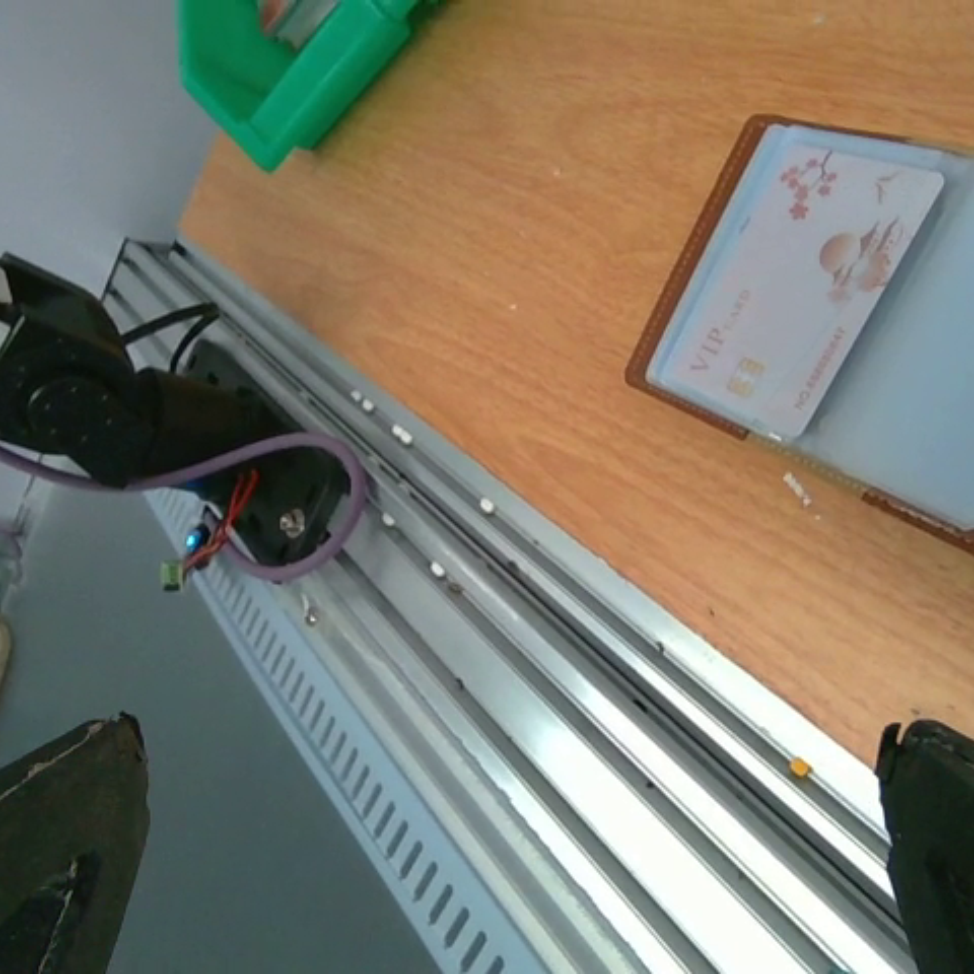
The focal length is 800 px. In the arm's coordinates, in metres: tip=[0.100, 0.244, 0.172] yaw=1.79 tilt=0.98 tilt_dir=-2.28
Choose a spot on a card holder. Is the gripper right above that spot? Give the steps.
Card holder: at (924, 437)
Where the gripper would land: (914, 732)
Error right in the picture: about 0.017 m
Error up in the picture: about 0.075 m
Picture right, in the arm's axes = (cos(yaw), sin(yaw)) = (cos(1.79), sin(1.79)) = (-0.217, 0.976)
Picture up, in the arm's axes = (-sin(yaw), cos(yaw)) = (-0.976, -0.217)
Move = error right * picture right + error up * picture up = 0.017 * (-0.217, 0.976) + 0.075 * (-0.976, -0.217) = (-0.077, 0.000) m
New position = tip + move = (0.100, 0.244) + (-0.077, 0.000) = (0.023, 0.244) m
Length of the move = sqrt((-0.077)^2 + 0.000^2) = 0.077 m
Lined up (within 0.02 m)? 0.077 >= 0.02, so no
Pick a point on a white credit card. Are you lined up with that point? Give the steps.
White credit card: at (832, 222)
Where the gripper would land: (914, 732)
Error right in the picture: about -0.001 m
Error up in the picture: about 0.151 m
Picture right, in the arm's axes = (cos(yaw), sin(yaw)) = (cos(1.79), sin(1.79)) = (-0.217, 0.976)
Picture up, in the arm's axes = (-sin(yaw), cos(yaw)) = (-0.976, -0.217)
Move = error right * picture right + error up * picture up = -0.001 * (-0.217, 0.976) + 0.151 * (-0.976, -0.217) = (-0.147, -0.034) m
New position = tip + move = (0.100, 0.244) + (-0.147, -0.034) = (-0.047, 0.210) m
Length of the move = sqrt((-0.147)^2 + (-0.034)^2) = 0.151 m
Lined up (within 0.02 m)? 0.151 >= 0.02, so no
